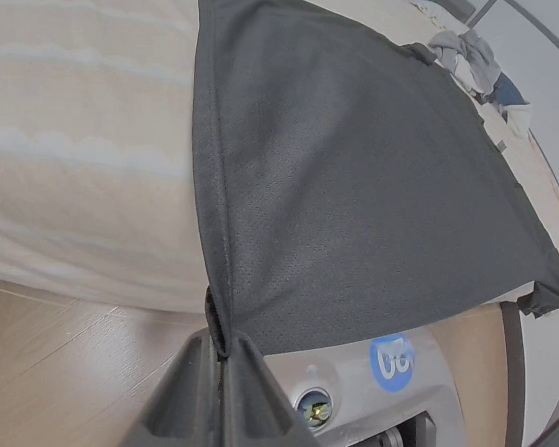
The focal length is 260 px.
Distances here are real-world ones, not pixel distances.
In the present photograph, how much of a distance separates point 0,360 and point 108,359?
0.212 metres

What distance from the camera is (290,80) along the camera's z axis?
208 mm

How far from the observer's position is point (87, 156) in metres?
0.118

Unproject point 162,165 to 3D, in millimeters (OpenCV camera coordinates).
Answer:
(-66, -33, 138)

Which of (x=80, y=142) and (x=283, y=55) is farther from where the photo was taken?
(x=283, y=55)

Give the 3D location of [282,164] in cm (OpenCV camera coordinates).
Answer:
(0.2, -3.9, 17.4)

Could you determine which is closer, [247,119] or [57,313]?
[247,119]

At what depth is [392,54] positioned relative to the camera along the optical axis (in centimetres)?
35.6

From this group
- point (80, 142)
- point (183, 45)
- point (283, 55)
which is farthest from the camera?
point (283, 55)

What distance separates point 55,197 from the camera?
11.8 cm

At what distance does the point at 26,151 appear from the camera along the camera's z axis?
0.101 metres

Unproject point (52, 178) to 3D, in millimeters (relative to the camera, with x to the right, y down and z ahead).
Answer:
(-127, -24, 112)

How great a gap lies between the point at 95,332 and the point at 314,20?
0.618 m

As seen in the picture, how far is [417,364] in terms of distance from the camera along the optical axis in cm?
38.3

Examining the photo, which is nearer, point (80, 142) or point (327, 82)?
point (80, 142)

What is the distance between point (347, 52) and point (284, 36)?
86 mm

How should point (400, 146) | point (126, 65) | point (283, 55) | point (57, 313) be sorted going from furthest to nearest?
point (57, 313)
point (400, 146)
point (283, 55)
point (126, 65)

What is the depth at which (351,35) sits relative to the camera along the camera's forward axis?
0.312 metres

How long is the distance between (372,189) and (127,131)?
18.5cm

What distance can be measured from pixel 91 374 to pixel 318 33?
63.5cm

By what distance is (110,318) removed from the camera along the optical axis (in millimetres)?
419

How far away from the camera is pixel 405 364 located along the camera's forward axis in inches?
14.63
